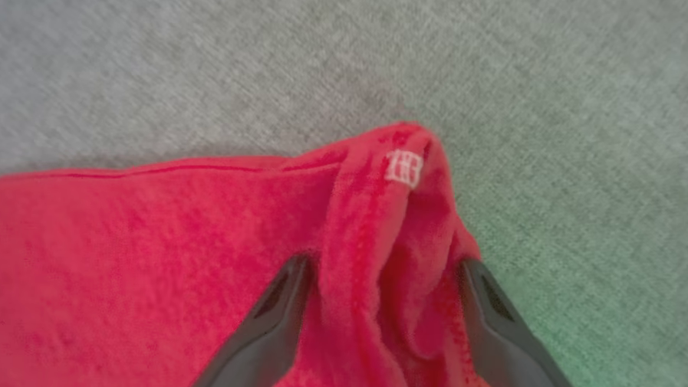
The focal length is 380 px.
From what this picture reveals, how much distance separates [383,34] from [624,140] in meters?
0.08

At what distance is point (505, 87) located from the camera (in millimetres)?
111

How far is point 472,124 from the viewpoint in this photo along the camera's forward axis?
0.11 metres

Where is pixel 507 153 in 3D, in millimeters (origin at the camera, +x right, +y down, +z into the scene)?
(48, -12, 108)

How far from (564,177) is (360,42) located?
0.238ft

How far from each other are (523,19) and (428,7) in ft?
0.09

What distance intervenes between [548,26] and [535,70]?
1.3cm

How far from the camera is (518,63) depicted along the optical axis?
0.363 feet

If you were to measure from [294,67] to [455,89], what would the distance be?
49 millimetres

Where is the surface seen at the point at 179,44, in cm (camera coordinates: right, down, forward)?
(-5.1, -4.6, 12.8)

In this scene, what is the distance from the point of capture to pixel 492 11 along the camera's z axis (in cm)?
11.2

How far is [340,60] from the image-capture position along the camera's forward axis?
118 millimetres

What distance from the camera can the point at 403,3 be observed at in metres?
0.12

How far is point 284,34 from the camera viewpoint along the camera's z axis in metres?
0.12

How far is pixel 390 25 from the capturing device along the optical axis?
117mm

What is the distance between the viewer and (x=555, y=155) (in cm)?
10.7

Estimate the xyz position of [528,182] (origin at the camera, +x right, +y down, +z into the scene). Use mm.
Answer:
(53, -4, 106)

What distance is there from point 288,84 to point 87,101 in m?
0.07
